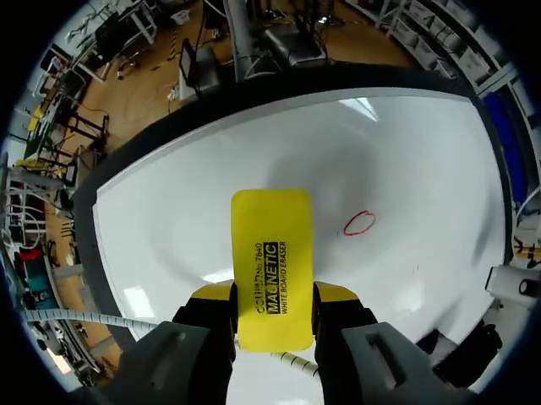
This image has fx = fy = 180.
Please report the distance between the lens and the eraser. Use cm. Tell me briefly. About 8.9cm from the camera.
